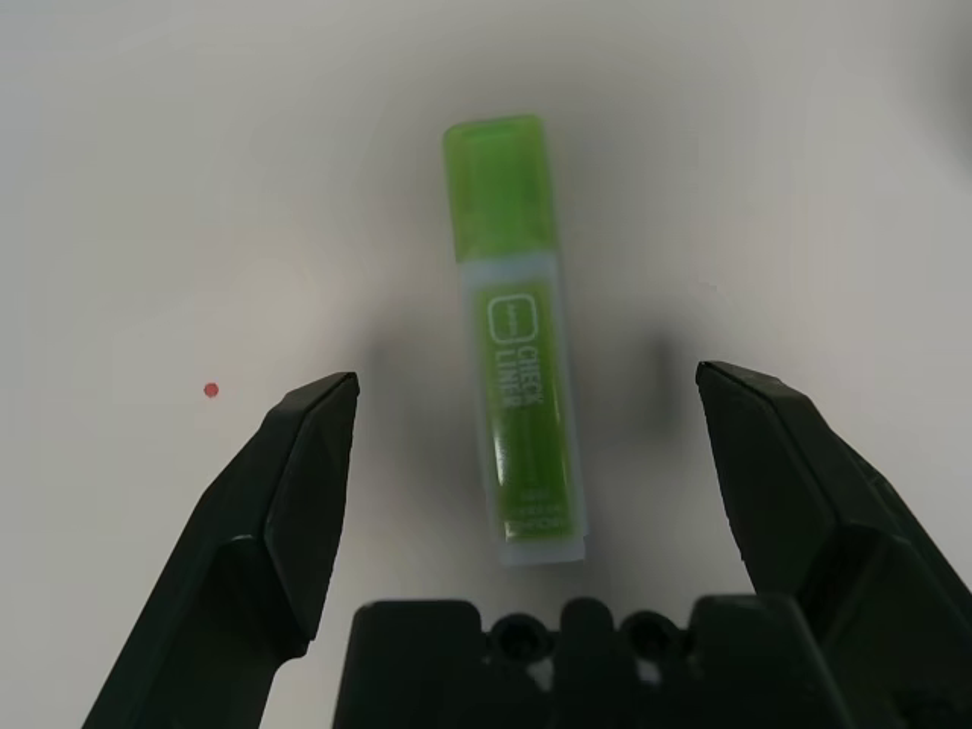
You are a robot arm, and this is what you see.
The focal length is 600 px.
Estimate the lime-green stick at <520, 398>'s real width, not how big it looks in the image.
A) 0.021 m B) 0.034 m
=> A
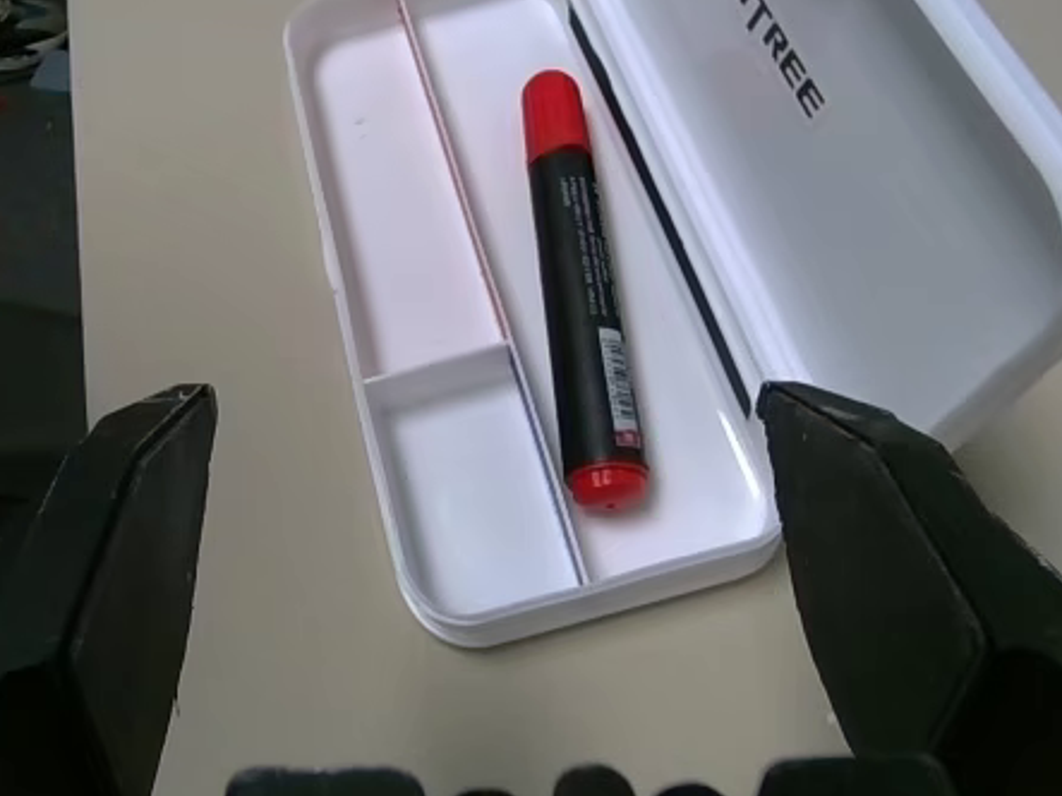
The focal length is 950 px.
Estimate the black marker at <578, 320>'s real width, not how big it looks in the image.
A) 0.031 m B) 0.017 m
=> B
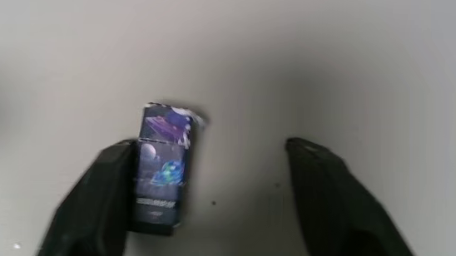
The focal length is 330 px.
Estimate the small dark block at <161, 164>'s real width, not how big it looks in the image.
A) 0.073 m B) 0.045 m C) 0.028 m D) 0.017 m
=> D
